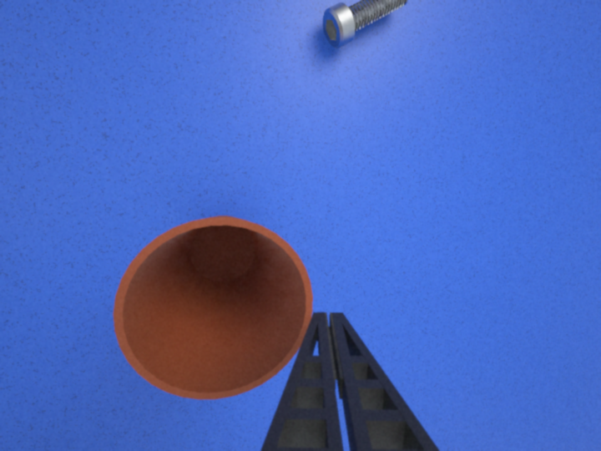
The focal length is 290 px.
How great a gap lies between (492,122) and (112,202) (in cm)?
31.8

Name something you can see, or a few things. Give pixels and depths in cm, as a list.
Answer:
- bolt (355,18): 19.6 cm
- cup (213,308): 17.6 cm

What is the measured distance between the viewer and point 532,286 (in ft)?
0.988

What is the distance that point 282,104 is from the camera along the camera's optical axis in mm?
210

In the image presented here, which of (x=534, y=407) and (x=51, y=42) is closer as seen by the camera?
(x=51, y=42)

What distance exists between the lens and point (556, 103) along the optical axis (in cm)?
27.4

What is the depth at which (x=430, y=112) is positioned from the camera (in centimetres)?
24.2

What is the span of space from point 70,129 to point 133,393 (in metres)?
0.190

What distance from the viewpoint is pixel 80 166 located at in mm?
184

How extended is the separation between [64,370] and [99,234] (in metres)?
0.100

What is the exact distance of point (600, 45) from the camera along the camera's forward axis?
277 mm

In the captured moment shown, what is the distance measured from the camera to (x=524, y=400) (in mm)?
324

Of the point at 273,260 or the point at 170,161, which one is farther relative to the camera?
the point at 170,161

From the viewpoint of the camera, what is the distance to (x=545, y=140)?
0.910 ft

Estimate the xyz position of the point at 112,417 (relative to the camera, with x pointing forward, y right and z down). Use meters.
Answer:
(0.212, -0.140, 0.142)

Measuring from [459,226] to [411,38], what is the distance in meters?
0.166

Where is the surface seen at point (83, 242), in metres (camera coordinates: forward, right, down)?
(0.191, -0.145, 0.011)

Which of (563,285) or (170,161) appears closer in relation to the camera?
(170,161)
